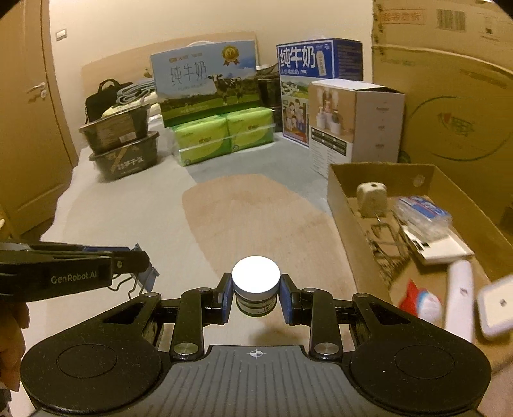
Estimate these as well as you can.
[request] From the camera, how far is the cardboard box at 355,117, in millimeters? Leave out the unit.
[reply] 317
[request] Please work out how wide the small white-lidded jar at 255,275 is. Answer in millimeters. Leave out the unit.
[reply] 24
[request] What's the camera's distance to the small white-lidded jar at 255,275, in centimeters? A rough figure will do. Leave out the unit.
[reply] 13
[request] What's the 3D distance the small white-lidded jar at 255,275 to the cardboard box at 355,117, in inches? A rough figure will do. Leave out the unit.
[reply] 12
